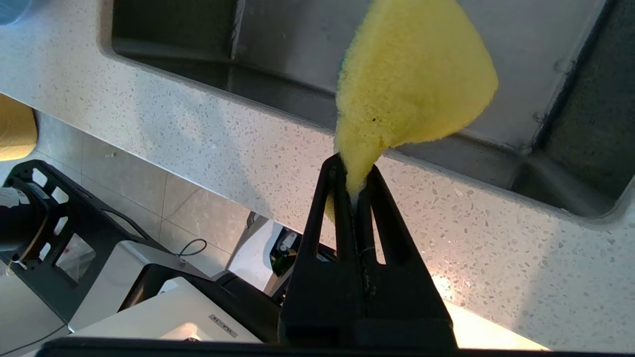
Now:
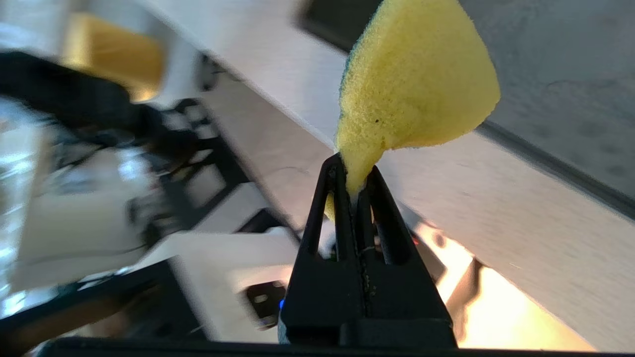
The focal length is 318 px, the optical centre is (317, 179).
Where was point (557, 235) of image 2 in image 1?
[431, 222]
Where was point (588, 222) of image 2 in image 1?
[453, 202]
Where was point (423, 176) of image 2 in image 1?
[292, 192]
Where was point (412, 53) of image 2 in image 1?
moved
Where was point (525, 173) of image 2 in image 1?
[384, 167]
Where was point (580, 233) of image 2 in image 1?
[449, 215]
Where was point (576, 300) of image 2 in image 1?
[464, 281]
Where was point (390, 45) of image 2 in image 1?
moved
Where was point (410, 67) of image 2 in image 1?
moved
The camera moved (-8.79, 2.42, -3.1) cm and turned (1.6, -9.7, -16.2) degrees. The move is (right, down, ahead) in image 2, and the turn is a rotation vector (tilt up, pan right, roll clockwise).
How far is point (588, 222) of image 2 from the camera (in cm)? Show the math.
Same point in image 1: (453, 202)
Lens distortion: too large to triangulate
Depth ~ 25.8 cm
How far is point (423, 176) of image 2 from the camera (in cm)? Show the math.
Same point in image 1: (292, 192)
Lens distortion: small
Without the rotation = (292, 192) rotated by (-1.6, 9.7, 16.2) degrees = (341, 201)
Shift in x = 341 - 423 = -82 px
Pixels from centre = 341 - 317 = 24 px
Depth = (focal length * move right - pixels from centre * move ahead) / shift = (318 * (-8.79) - 24 * (-3.1)) / (-82) = (-2795.22 - (-74.4)) / (-82) = -2720.82 / (-82) = 33.2 cm
